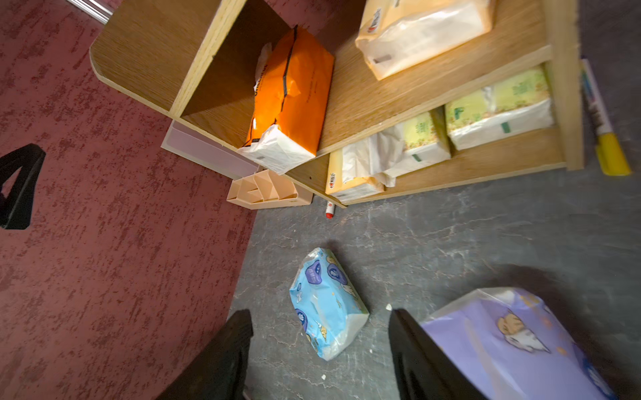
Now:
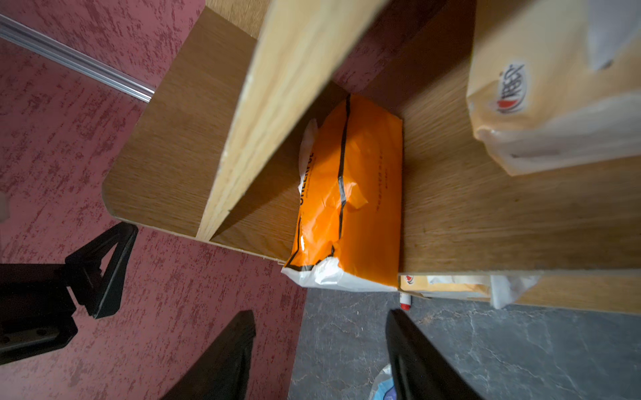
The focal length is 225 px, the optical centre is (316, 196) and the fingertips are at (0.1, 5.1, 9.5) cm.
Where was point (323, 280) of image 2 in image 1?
[267, 141]
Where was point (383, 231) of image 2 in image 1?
[310, 118]
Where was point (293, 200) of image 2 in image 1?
[248, 107]
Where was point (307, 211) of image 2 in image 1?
[259, 100]
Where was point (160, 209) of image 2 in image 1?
[140, 82]
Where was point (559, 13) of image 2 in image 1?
out of view
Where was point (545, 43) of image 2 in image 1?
out of view
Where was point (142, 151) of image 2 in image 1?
[123, 31]
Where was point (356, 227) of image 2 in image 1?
[292, 107]
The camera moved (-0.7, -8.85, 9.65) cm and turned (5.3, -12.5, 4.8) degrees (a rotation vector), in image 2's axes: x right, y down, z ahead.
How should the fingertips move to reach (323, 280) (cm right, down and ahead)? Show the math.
Same point in image 1: (267, 141)
Lens distortion: small, but non-square pixels can throw off triangulation
Depth ≈ 16.8 cm
Right of the camera ≈ 0.5 cm
Down from the camera ≈ 5.9 cm
From the fingertips = (right, down, depth) - fingertips = (0.5, 5.9, 16.8) - (0.1, 5.1, 9.5) = (0.4, 0.8, 7.3) cm
Between the fingers? no
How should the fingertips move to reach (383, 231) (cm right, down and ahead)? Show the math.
Same point in image 1: (310, 118)
Lens distortion: small, but non-square pixels can throw off triangulation
Depth ≈ 17.4 cm
Right of the camera ≈ 5.2 cm
Down from the camera ≈ 2.5 cm
From the fingertips = (right, down, depth) - fingertips = (5.2, 2.5, 17.4) - (0.1, 5.1, 9.5) = (5.1, -2.6, 7.9) cm
Between the fingers? no
